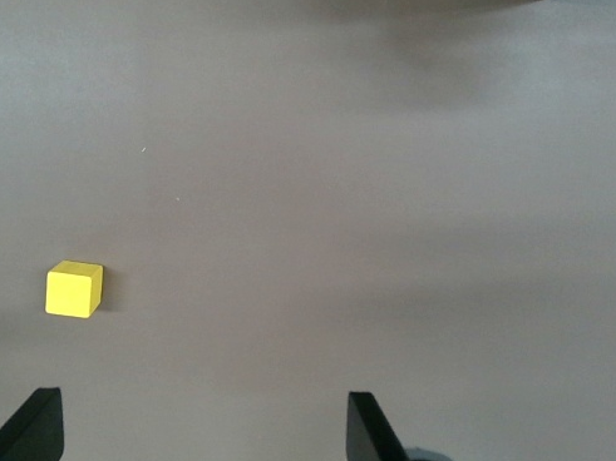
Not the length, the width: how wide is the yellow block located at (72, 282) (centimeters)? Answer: 5.9 centimeters.
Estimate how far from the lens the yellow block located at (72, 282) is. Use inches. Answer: 21.0 inches.
